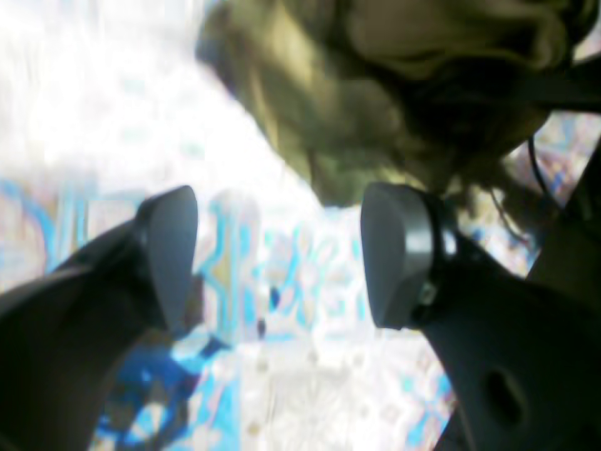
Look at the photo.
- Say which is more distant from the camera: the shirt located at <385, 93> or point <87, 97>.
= shirt located at <385, 93>
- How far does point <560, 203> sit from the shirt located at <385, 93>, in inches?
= 8.8
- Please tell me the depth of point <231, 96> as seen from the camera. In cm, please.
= 21.8
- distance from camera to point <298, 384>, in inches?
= 8.2
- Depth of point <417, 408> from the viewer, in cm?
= 24.3
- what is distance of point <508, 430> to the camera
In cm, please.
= 6.1
